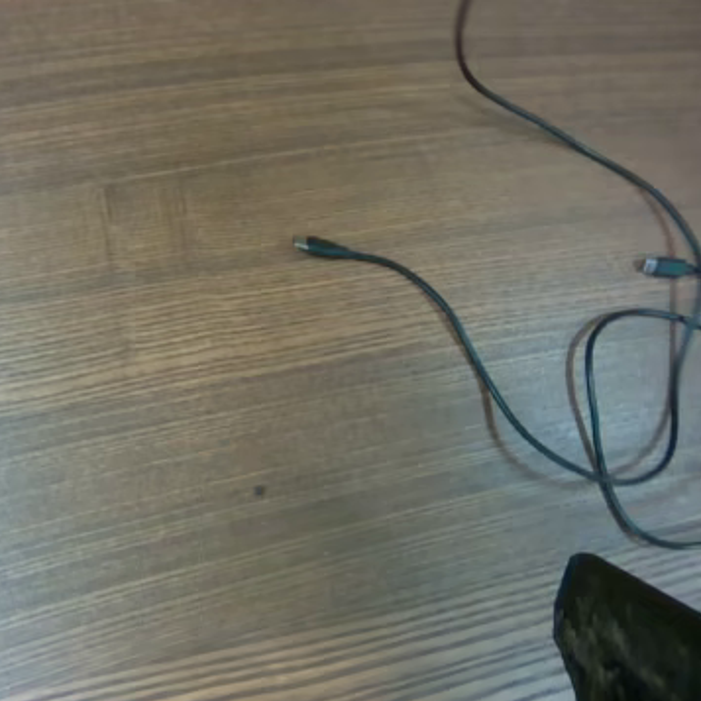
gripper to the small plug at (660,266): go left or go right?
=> Right for the small plug at (660,266).
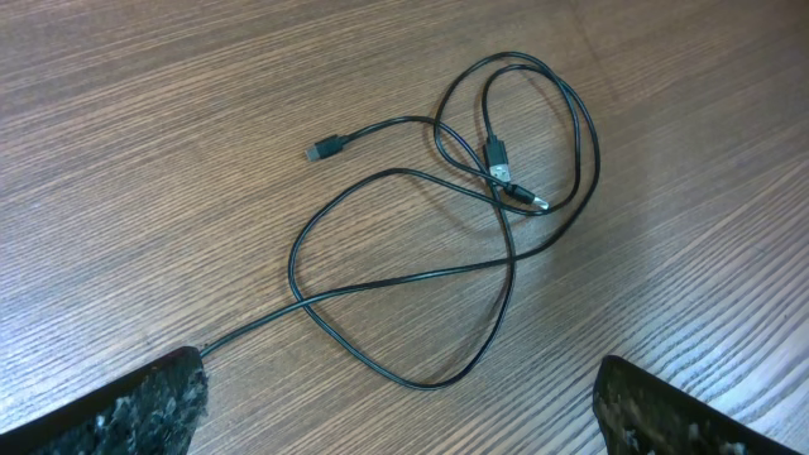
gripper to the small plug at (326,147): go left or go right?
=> Left for the small plug at (326,147).
